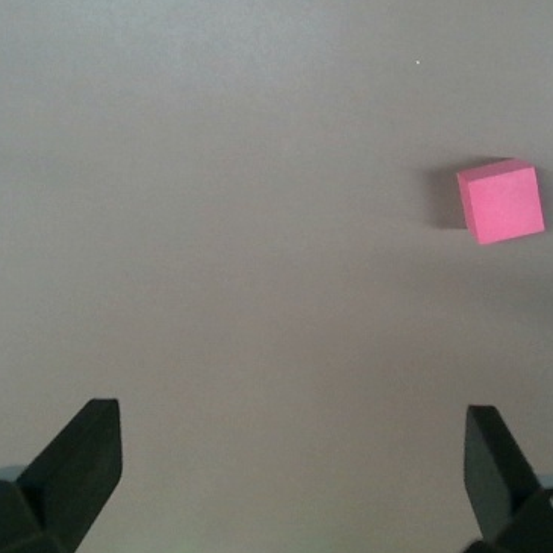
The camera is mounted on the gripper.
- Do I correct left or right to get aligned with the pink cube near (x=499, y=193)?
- right
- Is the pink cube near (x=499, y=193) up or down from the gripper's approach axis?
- up
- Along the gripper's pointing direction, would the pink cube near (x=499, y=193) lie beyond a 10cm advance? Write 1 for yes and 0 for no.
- 1
